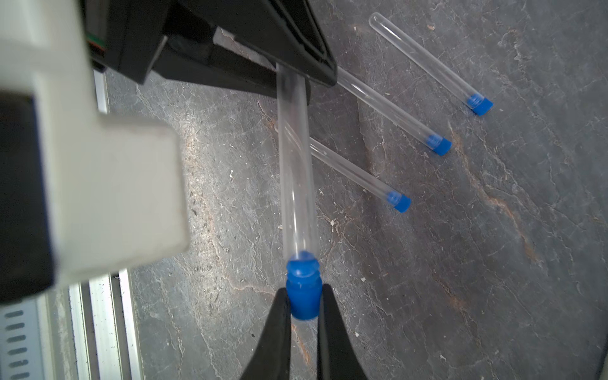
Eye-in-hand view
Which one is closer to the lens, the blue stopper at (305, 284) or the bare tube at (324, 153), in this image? the blue stopper
